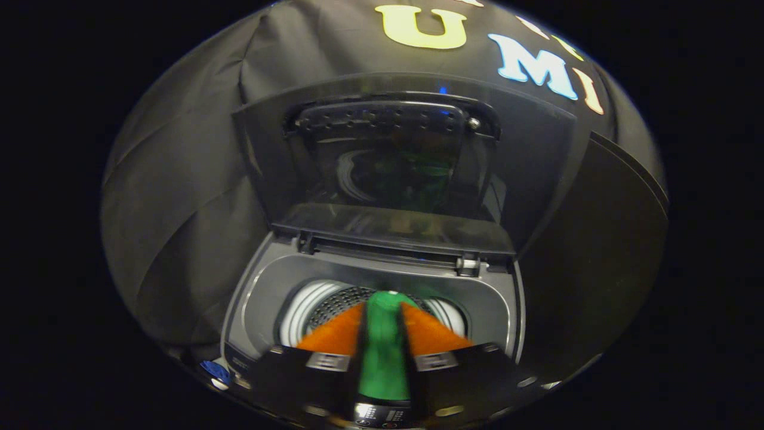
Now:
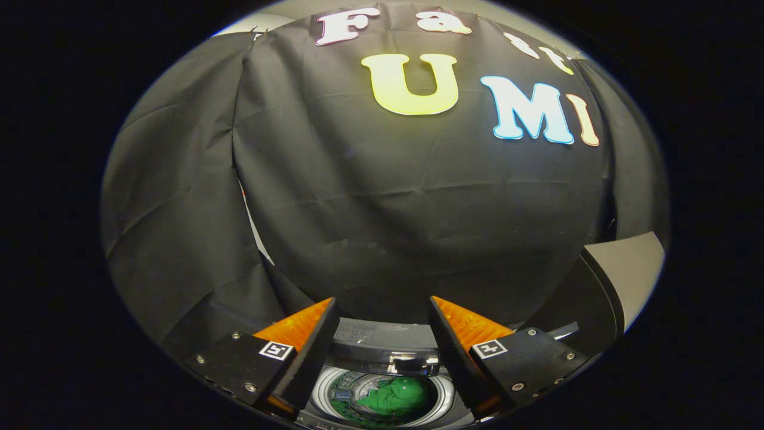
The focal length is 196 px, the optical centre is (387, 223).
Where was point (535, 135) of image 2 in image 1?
[539, 83]
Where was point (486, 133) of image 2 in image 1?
[491, 71]
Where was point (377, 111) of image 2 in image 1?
[386, 41]
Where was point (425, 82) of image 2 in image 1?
[434, 27]
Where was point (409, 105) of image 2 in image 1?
[417, 40]
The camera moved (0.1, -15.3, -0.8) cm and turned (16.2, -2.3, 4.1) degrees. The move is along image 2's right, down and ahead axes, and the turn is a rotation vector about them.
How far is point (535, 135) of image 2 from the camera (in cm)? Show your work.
In image 1: (539, 83)
Lens distortion: too large to triangulate
Estimated depth ≈ 47.8 cm
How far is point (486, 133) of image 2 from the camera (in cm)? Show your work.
In image 1: (491, 71)
Lens distortion: too large to triangulate
Estimated depth ≈ 52.6 cm
